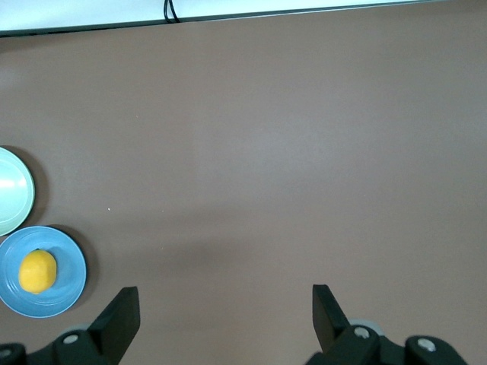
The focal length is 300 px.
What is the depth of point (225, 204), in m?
0.642
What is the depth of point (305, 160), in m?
0.639
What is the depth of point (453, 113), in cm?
63.6
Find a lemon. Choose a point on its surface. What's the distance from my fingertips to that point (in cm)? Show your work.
Where the fingertips would meet: pixel (226, 290), depth ≈ 16.4 cm
Lemon: pixel (38, 266), depth ≈ 58.7 cm
Ahead = object depth − fingertip depth = 58.7 − 16.4 = 42.3 cm
Right of the fingertips ≈ -40.6 cm
Down from the fingertips ≈ 10.7 cm
Straight-line distance = √(ahead² + right² + down²) = √(42.3² + (-40.6)² + 10.7²) = 59.6 cm
